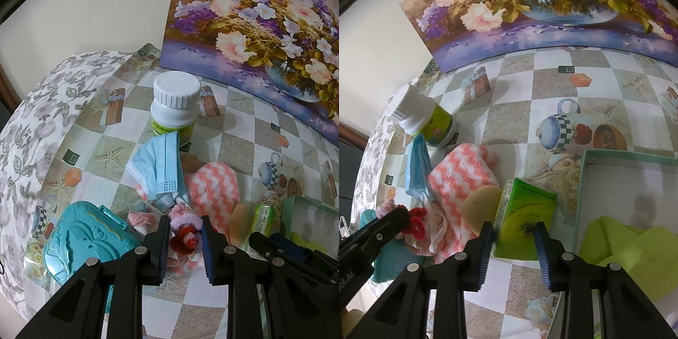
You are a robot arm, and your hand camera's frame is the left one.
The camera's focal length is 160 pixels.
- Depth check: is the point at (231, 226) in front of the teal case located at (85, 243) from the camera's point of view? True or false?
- False.
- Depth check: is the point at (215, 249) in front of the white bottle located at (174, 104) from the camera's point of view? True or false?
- True.
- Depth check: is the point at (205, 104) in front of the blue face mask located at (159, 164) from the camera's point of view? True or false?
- False.
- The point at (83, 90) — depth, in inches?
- 11.6 in.
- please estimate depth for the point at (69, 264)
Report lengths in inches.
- 3.6 in.
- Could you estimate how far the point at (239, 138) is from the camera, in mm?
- 253 mm.
